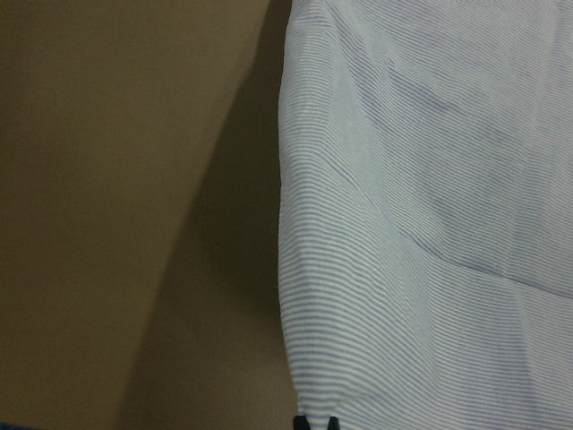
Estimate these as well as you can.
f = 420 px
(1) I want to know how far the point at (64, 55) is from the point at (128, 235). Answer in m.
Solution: 0.114
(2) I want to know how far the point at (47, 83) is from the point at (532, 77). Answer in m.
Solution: 0.334
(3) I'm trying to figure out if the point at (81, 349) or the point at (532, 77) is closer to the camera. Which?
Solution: point at (81, 349)
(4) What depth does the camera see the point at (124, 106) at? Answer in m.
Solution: 0.253
